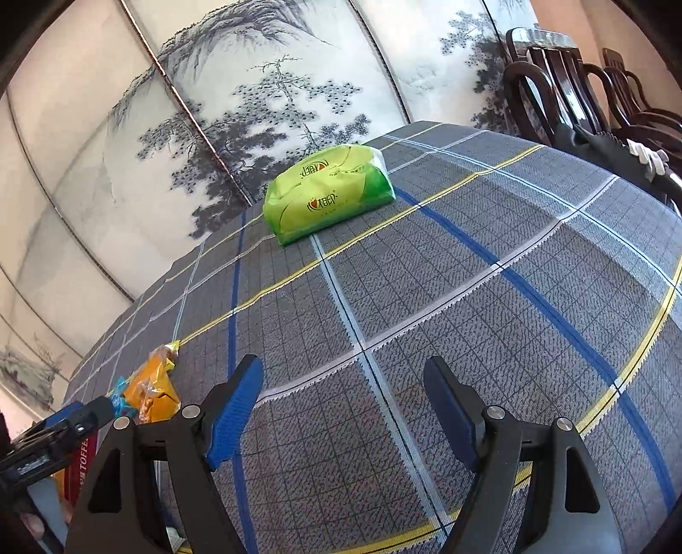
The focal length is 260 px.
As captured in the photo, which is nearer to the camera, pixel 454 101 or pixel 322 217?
pixel 322 217

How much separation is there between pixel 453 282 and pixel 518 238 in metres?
0.066

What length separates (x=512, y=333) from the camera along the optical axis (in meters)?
0.119

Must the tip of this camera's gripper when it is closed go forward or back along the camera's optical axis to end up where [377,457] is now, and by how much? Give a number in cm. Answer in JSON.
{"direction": "back", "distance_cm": 2.2}

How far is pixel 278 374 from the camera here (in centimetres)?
16.9

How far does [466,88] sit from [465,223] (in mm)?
759

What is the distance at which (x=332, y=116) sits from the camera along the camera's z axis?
1.805ft

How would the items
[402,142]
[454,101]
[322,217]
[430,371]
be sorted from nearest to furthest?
1. [430,371]
2. [322,217]
3. [402,142]
4. [454,101]

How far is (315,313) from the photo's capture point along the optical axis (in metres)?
0.195

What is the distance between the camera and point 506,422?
6.1 cm

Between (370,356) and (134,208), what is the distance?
0.692 meters

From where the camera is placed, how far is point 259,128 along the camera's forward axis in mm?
504

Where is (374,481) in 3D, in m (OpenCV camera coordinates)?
(0.015, 0.091, 0.099)

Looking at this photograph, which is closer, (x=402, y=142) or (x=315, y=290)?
(x=315, y=290)

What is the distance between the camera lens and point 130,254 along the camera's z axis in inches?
21.86

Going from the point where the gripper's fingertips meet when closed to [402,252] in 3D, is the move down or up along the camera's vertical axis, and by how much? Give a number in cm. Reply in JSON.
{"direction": "up", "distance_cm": 6.5}

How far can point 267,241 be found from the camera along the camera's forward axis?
323mm

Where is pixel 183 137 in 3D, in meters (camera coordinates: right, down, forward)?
(-0.366, -0.346, 0.446)

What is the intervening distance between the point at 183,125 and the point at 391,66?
21.68 inches

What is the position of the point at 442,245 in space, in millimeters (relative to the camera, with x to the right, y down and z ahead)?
(76, -33, 186)

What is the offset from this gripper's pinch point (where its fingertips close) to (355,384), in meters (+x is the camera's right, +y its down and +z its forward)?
(0.006, 0.017, 0.013)

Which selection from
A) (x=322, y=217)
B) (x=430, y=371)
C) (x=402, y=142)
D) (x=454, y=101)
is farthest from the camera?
(x=454, y=101)

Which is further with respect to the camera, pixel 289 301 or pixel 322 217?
pixel 322 217

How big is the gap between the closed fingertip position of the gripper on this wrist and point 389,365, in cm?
2.9

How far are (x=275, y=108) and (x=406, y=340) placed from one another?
0.597m

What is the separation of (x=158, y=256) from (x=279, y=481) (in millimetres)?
700

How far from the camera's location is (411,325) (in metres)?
0.152
